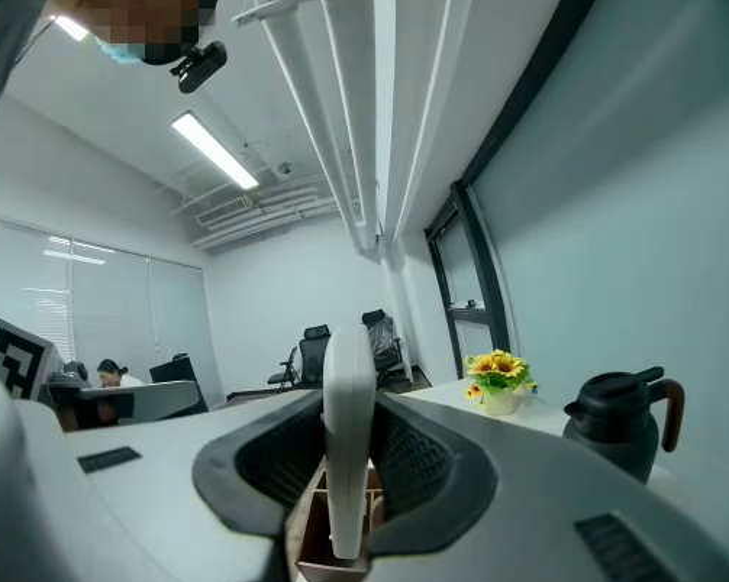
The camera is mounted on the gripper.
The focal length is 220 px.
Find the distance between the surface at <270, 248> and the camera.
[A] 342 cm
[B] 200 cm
A
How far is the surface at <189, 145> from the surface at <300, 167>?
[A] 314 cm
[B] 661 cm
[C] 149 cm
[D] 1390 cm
C
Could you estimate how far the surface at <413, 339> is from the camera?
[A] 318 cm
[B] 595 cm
A
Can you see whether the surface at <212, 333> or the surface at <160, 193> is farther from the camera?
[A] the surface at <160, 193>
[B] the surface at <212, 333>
B
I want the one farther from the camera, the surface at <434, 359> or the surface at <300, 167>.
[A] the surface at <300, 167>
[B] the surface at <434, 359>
A
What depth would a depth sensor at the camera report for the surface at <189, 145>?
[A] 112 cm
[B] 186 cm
B
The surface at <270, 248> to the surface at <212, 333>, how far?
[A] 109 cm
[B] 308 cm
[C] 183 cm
C
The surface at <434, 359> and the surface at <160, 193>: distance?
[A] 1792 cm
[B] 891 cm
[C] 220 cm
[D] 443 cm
D
